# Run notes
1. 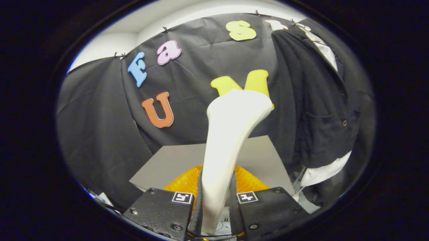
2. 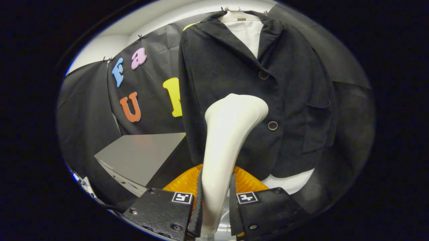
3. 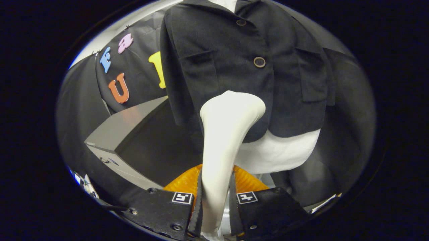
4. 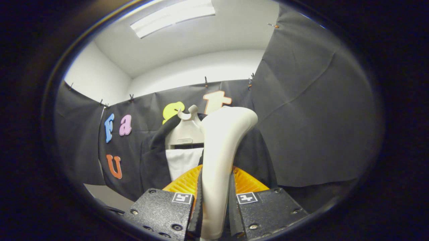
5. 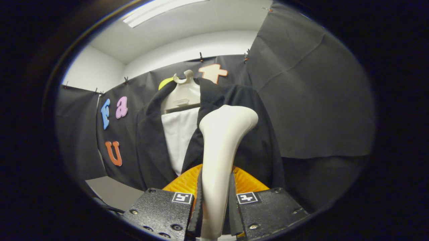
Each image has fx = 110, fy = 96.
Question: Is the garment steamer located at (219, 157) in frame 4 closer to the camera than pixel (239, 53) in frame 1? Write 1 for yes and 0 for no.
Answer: 1

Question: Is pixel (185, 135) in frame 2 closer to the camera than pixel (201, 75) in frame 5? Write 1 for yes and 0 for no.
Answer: 1

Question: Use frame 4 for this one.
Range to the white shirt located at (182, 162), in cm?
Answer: 24.9 cm.

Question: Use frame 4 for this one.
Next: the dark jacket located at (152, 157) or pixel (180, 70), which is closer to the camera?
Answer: The dark jacket located at (152, 157).

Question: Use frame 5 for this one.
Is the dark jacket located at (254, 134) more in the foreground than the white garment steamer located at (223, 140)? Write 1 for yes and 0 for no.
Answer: 0

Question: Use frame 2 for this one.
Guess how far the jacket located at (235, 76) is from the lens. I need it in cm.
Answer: 21.7 cm.

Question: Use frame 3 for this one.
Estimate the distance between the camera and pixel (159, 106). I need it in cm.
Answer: 31.2 cm.

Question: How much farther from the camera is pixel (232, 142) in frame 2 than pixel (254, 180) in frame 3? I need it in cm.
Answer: 3.0 cm.

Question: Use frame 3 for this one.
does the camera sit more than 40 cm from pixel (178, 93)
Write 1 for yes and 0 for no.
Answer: 0

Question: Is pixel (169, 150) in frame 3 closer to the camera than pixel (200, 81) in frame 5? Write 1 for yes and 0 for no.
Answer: 0

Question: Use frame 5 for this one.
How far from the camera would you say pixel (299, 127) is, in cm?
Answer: 30.5 cm.

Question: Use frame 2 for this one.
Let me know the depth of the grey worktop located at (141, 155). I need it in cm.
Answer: 28.9 cm.

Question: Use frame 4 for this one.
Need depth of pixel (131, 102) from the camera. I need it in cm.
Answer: 82.3 cm.

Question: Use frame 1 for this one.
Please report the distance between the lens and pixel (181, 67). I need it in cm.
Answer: 63.2 cm.

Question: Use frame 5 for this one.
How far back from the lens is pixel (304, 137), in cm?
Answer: 28.1 cm.

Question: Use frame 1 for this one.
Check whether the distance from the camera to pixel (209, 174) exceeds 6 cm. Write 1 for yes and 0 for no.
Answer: 1

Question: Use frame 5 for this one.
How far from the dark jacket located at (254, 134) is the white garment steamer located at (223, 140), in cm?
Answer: 11.3 cm.

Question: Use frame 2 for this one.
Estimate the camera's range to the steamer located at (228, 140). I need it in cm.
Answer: 12.1 cm.

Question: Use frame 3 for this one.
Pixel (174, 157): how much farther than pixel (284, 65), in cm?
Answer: 18.4 cm.

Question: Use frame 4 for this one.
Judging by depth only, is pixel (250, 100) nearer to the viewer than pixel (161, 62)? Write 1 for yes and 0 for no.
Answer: 1

